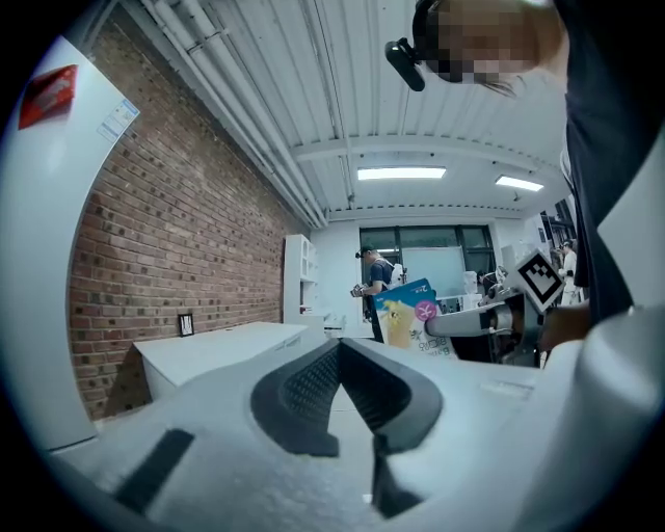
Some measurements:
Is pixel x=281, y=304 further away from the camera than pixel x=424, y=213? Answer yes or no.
No.
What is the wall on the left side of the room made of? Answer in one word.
Brick
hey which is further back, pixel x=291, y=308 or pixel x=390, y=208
pixel x=390, y=208
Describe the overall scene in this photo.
A gripper with dark jaws is in the foreground of a bright indoor room with a white ceiling and a brick wall on the left. A person leans in at the upper right, and other people stand farther back. There is a white counter along the brick wall and a colorful package near the middle.
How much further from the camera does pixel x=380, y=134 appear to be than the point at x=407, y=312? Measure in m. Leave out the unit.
1.41
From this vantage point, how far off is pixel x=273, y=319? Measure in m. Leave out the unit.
1.92
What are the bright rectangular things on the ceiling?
Ceiling lights
